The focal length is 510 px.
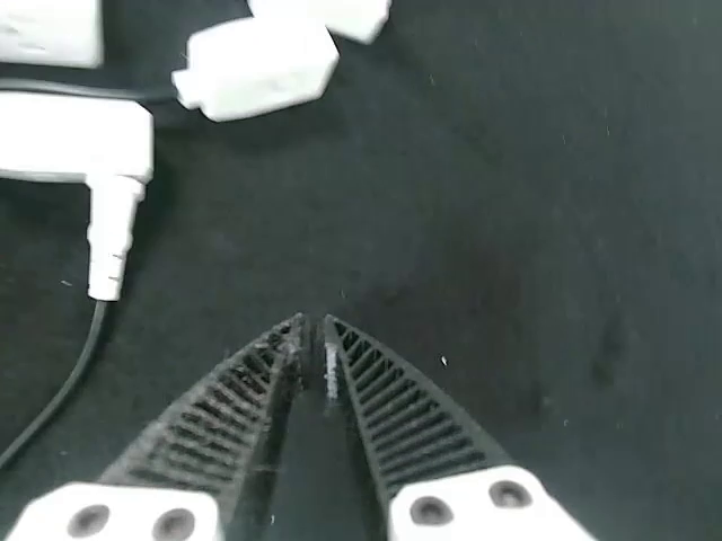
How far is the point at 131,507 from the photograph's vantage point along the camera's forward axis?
73mm

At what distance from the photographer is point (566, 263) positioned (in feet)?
0.77

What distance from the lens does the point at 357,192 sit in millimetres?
203

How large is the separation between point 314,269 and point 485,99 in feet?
0.39

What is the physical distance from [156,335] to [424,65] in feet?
0.52

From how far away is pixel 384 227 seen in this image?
8.05 inches

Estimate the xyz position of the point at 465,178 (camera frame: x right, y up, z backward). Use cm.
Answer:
(4.8, 3.7, -22.4)

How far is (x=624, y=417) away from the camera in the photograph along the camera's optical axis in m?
0.23

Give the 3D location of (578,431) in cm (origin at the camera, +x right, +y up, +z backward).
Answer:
(9.5, -7.1, -21.9)

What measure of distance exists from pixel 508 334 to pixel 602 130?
0.12m

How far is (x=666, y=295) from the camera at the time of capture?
0.834ft

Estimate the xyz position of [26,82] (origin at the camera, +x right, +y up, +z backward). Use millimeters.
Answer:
(-106, 58, -165)

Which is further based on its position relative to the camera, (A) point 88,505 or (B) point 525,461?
(B) point 525,461

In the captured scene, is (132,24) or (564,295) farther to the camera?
(564,295)

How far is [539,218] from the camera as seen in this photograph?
235mm

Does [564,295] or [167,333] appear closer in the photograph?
[167,333]

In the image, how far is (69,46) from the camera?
158 mm

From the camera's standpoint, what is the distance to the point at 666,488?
0.23 meters

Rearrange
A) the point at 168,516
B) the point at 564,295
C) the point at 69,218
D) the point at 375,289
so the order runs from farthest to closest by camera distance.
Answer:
the point at 564,295 > the point at 375,289 > the point at 69,218 > the point at 168,516

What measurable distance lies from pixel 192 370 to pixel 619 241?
0.20 m

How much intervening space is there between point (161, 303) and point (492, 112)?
0.17m

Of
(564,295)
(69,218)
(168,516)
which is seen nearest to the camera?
(168,516)

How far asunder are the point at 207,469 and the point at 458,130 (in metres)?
0.18
